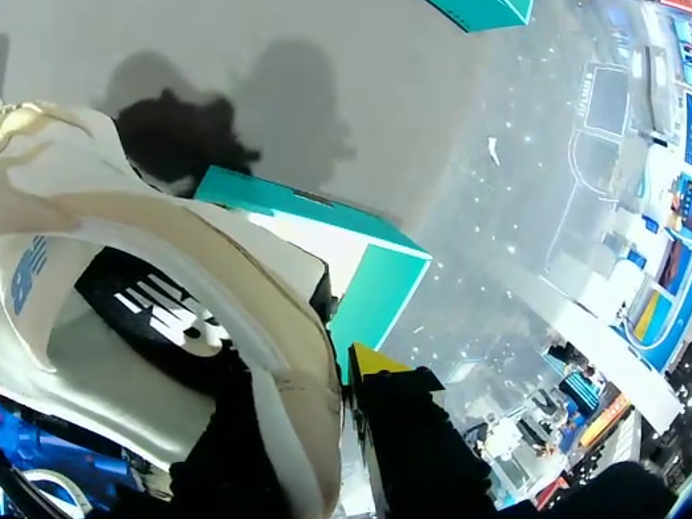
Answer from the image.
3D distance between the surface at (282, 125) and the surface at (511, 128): 48 cm
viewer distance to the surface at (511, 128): 49 cm
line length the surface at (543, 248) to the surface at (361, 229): 74 cm
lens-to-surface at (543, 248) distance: 74 cm
